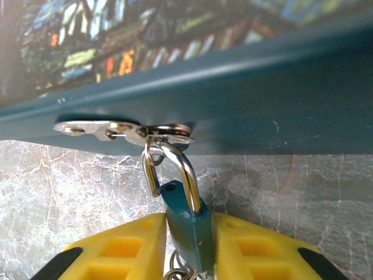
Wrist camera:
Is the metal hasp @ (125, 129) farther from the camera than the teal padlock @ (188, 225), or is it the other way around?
the teal padlock
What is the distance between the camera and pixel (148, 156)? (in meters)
I'd estimate 0.065 m.
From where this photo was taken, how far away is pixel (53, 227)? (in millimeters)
Looks like 156 mm.
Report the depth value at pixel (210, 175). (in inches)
Looks like 4.1 in.
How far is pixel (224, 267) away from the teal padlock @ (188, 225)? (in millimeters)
Around 16 mm.
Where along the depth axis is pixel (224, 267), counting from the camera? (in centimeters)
Looks like 6.5 cm.
